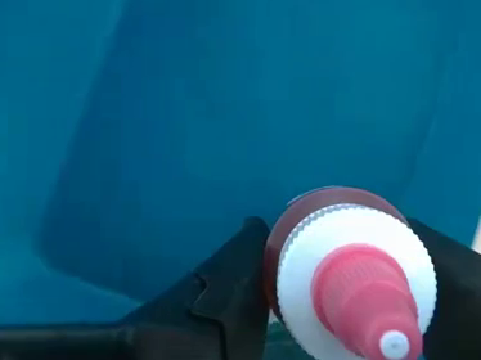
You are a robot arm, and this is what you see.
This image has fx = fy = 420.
Q1. To centre the food coloring bottle at x=347, y=282 in the shot, which way should the camera pan, right or left?
A1. Right

Q2. Does the food coloring bottle at x=347, y=282 lie within pixel columns 0 to width / 2?
A2. No

